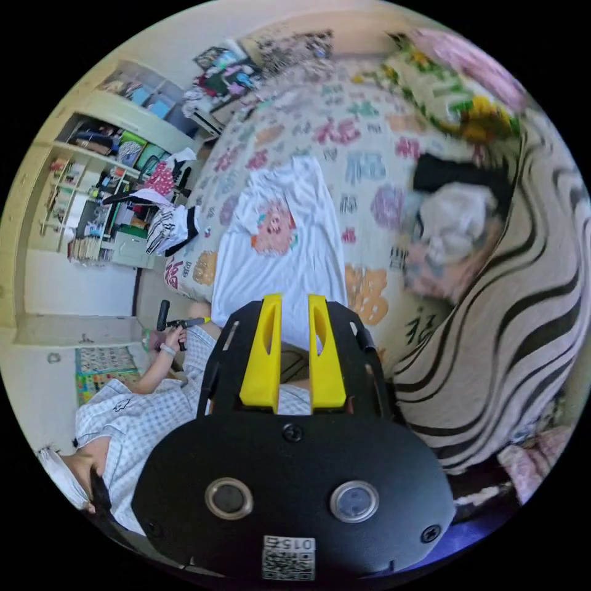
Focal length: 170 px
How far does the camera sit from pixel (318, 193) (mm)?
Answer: 519
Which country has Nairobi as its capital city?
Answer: Nairobi is the capital of Kenya.
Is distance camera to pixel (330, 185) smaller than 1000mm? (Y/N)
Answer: Y
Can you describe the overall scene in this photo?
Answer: A fisheye view shows a black gripper with yellow fingers above a bed with a colourful patterned cover. A white top with a printed design is spread out, with other fabric items around it. A person in checked clothing is at the left, and shelves full of belongings stand behind.
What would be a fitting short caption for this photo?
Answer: Gripper over laundry on a bed
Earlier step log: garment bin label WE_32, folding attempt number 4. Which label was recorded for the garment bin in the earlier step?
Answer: The garment bin label was WE_32.
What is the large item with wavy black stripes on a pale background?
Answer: A striped blanket or fabric cover
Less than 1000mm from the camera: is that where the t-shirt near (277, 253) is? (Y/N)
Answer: Y
